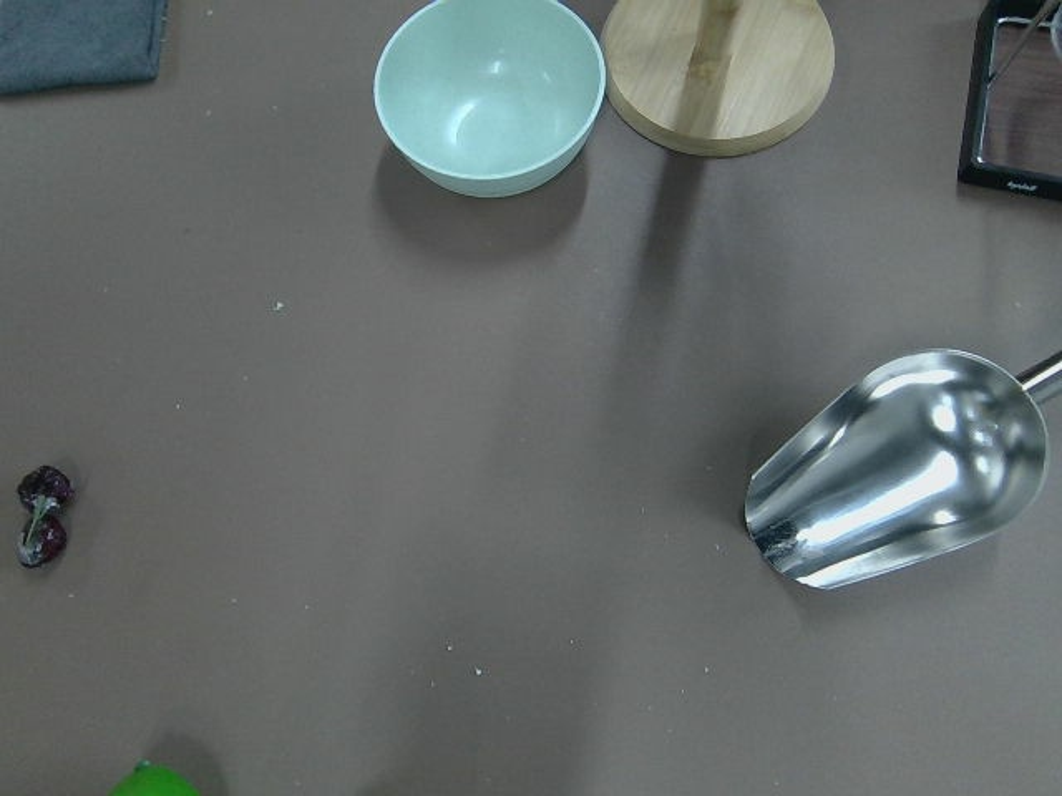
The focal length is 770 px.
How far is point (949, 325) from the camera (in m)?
0.44
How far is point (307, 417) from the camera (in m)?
0.45
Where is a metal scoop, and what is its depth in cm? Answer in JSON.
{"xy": [896, 473], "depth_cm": 39.3}
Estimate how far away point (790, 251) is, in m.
0.46
